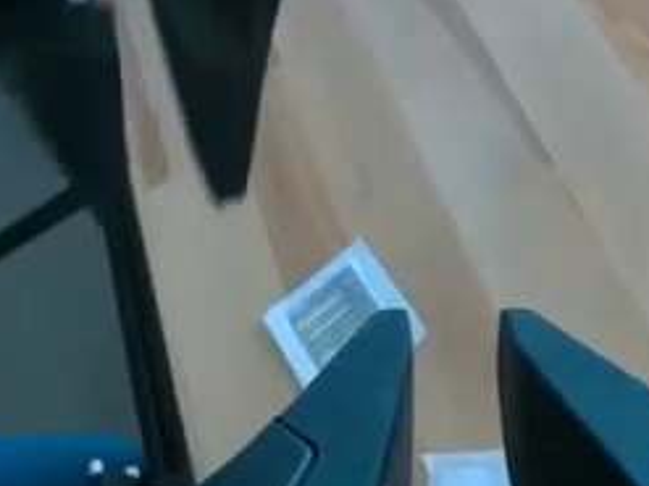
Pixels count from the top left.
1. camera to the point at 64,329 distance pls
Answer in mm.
Somewhere near 1618 mm.
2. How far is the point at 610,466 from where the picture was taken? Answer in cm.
The depth is 7.0 cm.
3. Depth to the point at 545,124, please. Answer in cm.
33.8 cm from the camera.
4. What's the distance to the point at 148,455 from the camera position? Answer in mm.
Approximately 367 mm.
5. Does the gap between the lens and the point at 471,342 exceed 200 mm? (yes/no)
Yes
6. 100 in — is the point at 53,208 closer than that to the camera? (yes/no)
Yes
